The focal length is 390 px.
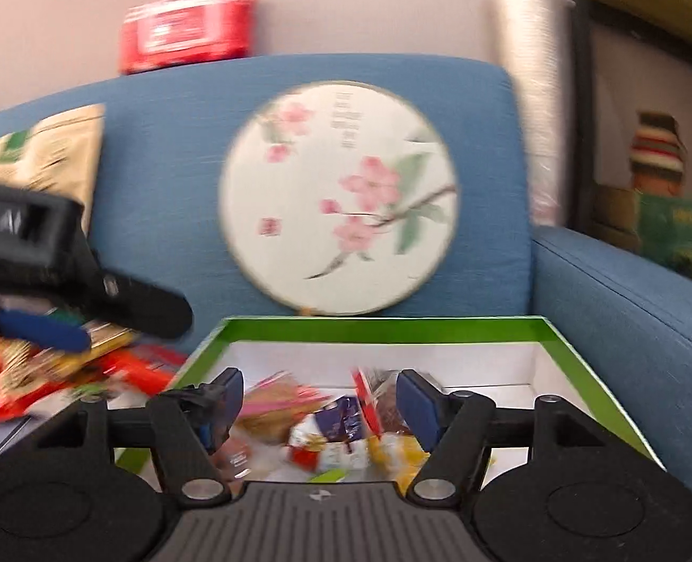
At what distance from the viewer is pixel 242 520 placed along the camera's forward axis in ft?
0.160

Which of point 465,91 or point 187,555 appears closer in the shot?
point 187,555

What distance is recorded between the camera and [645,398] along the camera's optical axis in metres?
0.180

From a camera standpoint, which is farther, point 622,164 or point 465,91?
point 622,164

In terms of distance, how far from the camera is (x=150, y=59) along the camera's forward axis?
37.0 cm

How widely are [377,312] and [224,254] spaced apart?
0.487ft

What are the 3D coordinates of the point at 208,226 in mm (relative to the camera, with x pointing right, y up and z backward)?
(-128, 51, -352)

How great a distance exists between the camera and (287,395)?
0.855 feet

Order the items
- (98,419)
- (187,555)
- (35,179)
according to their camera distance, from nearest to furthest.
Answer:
(187,555) → (98,419) → (35,179)

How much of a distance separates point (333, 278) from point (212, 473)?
0.912ft

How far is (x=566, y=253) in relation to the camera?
31.5 centimetres

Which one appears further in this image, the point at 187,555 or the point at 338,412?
the point at 338,412

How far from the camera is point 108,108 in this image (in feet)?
1.195

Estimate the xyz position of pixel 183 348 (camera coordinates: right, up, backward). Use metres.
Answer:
(-0.158, -0.066, -0.359)

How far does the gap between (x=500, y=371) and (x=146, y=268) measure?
347 mm

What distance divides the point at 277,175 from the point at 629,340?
0.982ft

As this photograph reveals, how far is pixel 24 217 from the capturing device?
6.8cm

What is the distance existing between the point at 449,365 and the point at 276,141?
242 mm

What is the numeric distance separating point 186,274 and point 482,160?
11.84 inches

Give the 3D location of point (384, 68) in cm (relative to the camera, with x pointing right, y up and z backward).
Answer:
(4.2, 21.7, -36.3)

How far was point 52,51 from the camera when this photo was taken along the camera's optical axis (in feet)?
1.311

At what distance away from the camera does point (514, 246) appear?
13.56 inches

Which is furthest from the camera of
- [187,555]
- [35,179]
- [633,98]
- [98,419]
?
[633,98]
